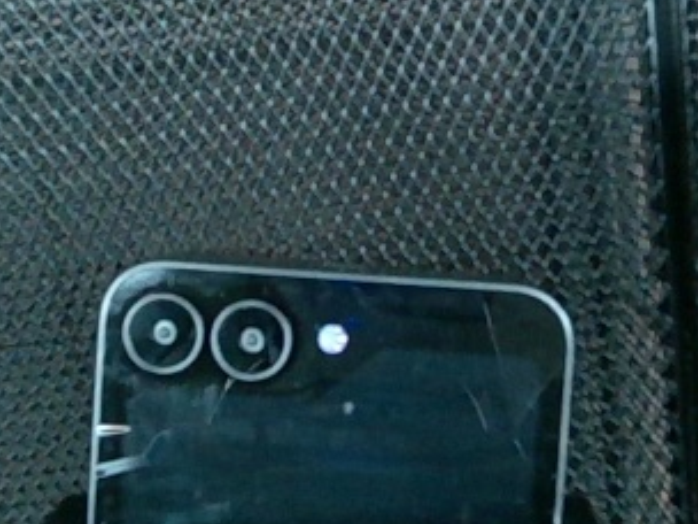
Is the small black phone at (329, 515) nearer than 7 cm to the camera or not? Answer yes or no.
no

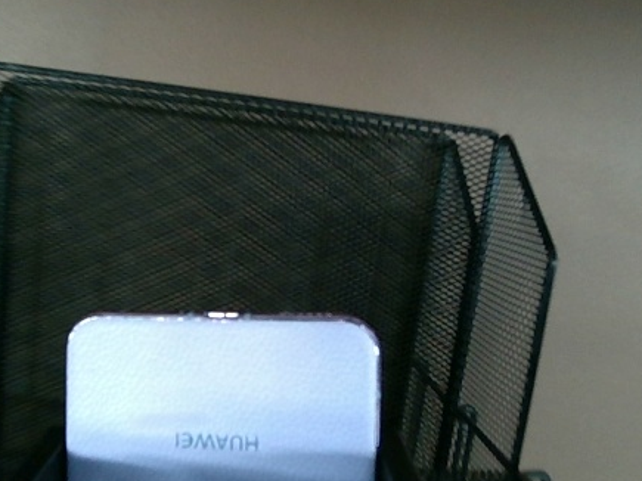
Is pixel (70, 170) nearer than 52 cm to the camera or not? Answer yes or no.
yes

